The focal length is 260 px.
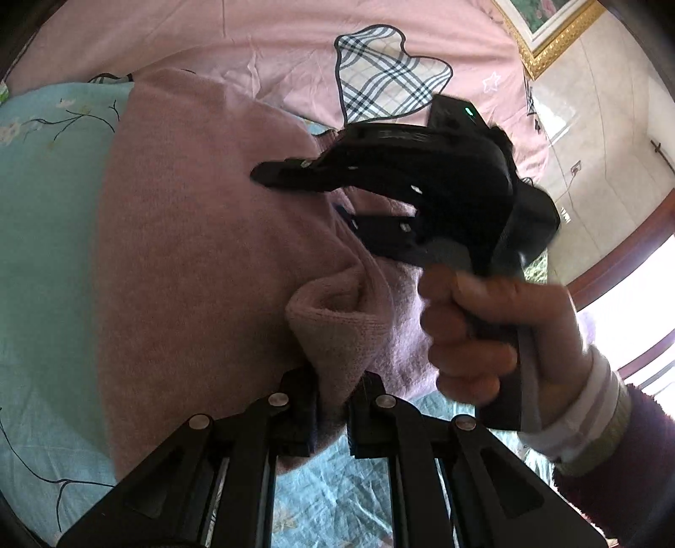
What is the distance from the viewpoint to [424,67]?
0.879ft

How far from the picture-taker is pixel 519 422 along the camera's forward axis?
0.247 feet

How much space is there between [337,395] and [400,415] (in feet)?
0.089

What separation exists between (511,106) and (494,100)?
66 millimetres

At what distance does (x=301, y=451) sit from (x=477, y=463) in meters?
0.049

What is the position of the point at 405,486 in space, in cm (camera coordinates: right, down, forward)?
(1.6, 4.4, 4.2)

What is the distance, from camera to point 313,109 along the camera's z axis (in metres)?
0.336

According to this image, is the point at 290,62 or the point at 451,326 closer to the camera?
the point at 451,326

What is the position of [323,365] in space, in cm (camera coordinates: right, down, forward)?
(-0.3, 3.0, 9.1)

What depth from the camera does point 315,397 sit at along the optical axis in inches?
3.34

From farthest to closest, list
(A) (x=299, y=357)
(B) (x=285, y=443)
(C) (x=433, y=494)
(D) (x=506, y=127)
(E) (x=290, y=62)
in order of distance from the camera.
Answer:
(D) (x=506, y=127) > (E) (x=290, y=62) > (A) (x=299, y=357) > (B) (x=285, y=443) > (C) (x=433, y=494)

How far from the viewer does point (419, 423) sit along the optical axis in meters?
0.064

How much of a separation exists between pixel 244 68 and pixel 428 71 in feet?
0.865

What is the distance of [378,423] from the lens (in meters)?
0.072

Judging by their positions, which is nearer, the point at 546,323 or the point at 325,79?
the point at 546,323

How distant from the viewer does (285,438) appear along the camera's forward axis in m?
0.064

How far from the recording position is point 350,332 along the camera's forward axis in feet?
0.280

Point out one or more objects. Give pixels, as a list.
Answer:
- pink cover (253, 47)
- mauve knit sweater (203, 236)
- turquoise floral sheet (46, 219)
